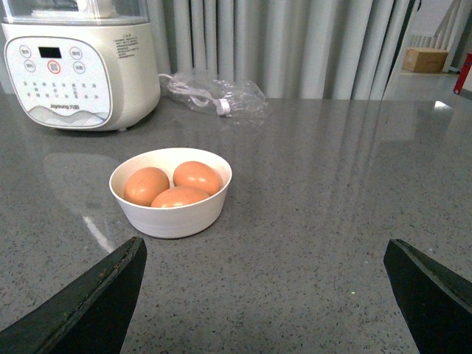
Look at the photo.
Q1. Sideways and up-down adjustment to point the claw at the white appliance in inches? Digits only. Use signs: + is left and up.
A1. [+8.9, +0.7]

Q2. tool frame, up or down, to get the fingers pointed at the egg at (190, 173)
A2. down

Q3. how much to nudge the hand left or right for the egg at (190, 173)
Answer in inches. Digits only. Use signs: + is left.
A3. +2.2

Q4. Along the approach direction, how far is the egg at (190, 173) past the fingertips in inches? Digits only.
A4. 7.6

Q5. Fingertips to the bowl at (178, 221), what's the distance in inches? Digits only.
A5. 6.6

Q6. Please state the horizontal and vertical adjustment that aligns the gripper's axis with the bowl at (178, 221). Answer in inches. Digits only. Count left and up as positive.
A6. [+2.3, -3.5]

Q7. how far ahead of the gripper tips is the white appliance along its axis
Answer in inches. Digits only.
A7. 14.3

